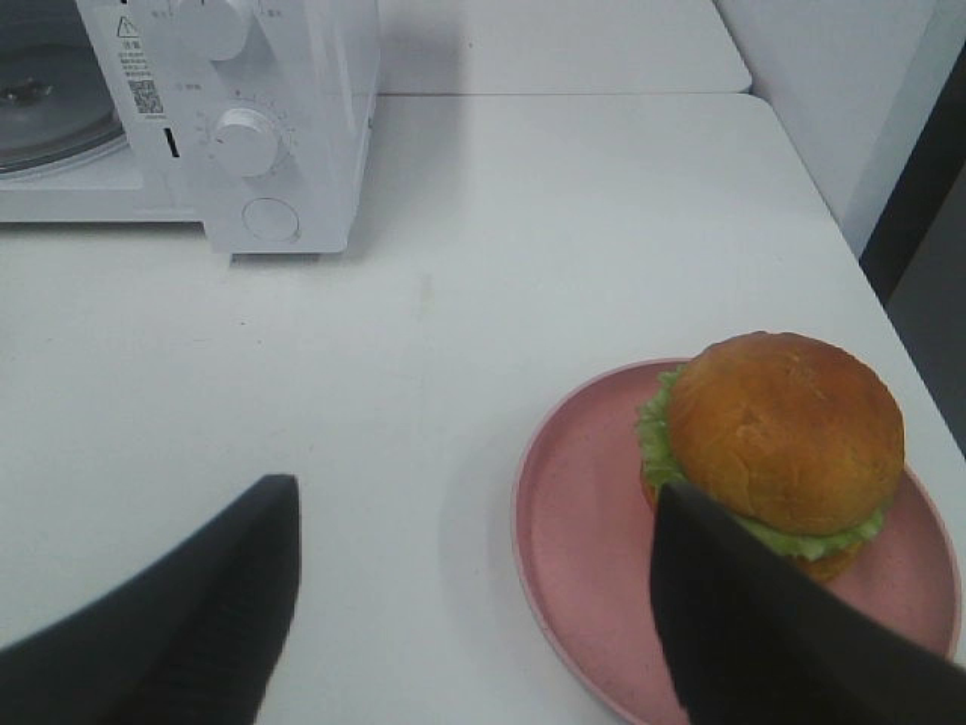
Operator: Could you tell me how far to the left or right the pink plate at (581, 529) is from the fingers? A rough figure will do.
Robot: Should be 0.05 meters to the right.
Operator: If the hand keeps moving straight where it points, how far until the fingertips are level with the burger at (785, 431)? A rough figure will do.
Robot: 0.16 meters along the approach axis.
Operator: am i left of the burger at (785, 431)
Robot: Yep.
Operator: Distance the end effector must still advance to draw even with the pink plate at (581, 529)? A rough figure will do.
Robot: 0.20 meters more.
